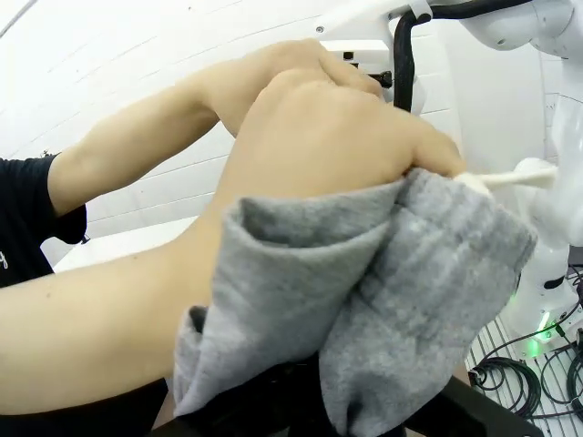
I want the one farther from the camera, point (549, 296) or point (444, 69).
Point (444, 69)
Does point (462, 45) appear deeper in the image than point (21, 147)? Yes or no?
No
Find the depth of point (451, 135).
1.59 meters
How far into the scene is point (97, 30), counting from the camera?
1.56 meters
Say the depth of point (541, 290).
0.55 meters
